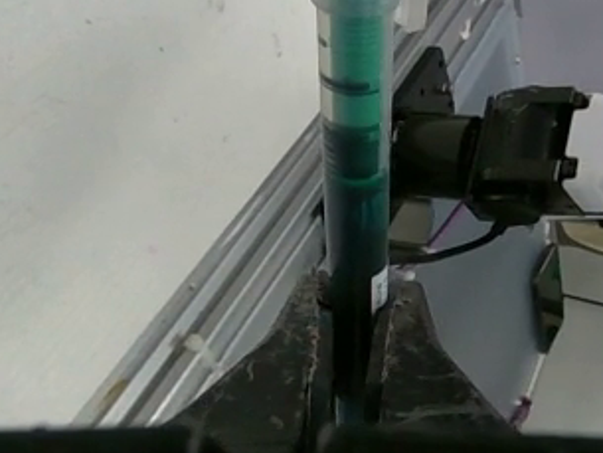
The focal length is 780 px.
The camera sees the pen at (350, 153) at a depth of 4 inches.
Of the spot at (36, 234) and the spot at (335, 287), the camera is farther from the spot at (36, 234).
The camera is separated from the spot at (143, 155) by 15 inches.
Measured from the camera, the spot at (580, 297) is 110 inches away.
